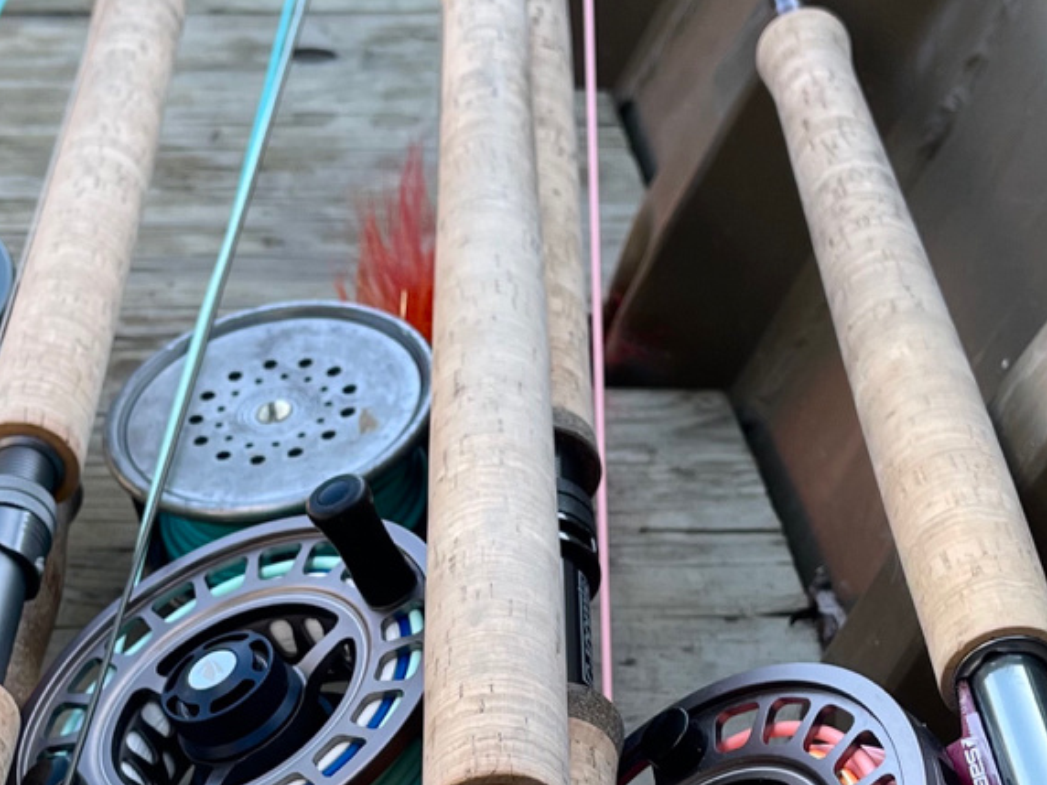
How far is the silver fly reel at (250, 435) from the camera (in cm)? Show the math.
Edge pixels: (107, 435), (427, 435)
Actual span ≈ 8.2 cm
Span in the image = 427 - 107 = 320 px
Focal length ≈ 2320 px
Distance = focal length × actual span / span in the image = 2320 × 8.2 / 320 = 59.5 cm
